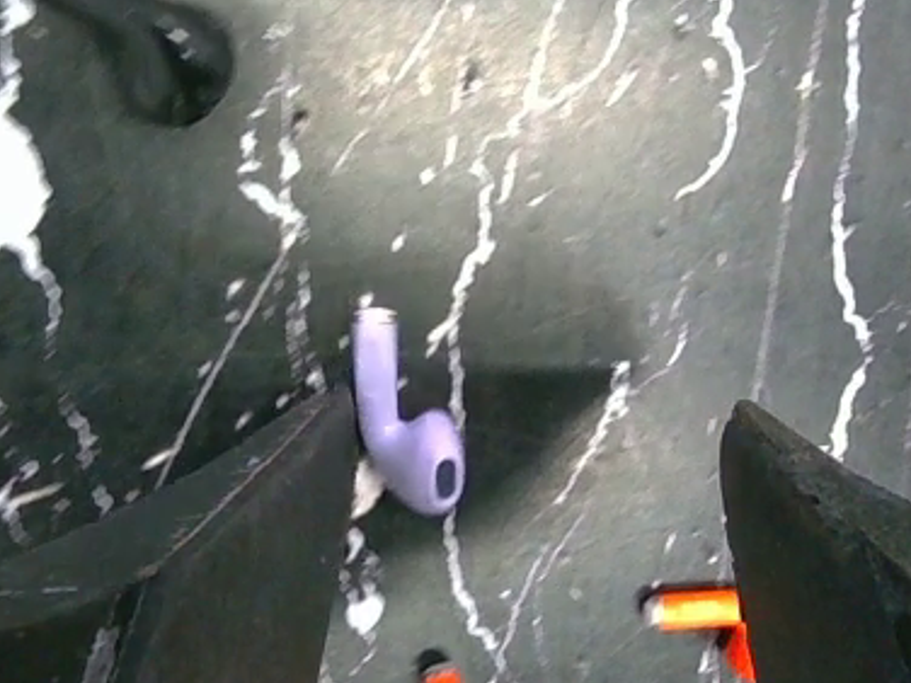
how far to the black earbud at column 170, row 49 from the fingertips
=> It's 2.9 in.
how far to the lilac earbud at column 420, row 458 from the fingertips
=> It's 0.7 in.
